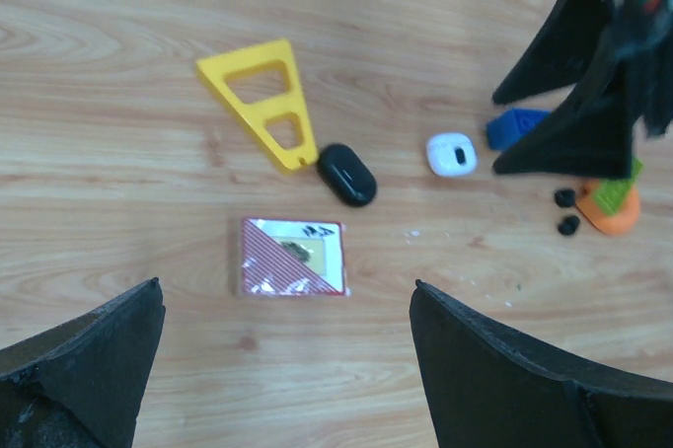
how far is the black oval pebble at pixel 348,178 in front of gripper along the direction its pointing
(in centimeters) 20.7cm
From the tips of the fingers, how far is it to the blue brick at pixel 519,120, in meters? 0.415m
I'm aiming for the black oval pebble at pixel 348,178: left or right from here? right
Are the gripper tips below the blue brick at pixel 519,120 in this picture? yes
